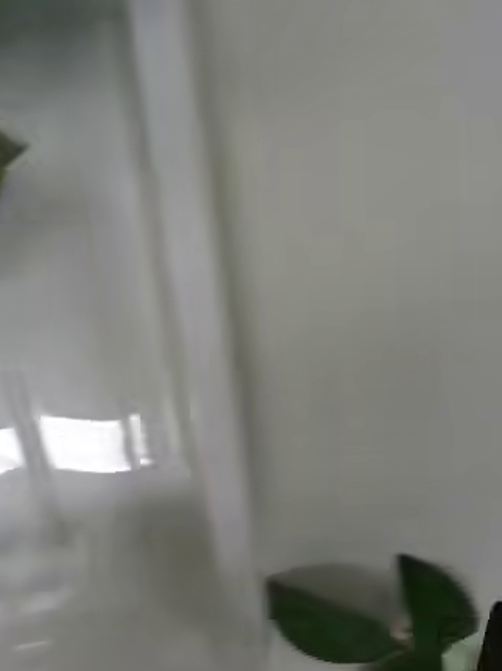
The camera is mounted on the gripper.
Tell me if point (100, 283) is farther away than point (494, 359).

no

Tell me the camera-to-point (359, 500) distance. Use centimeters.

26.1

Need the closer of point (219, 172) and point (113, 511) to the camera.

point (219, 172)

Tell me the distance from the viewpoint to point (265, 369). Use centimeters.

23.1

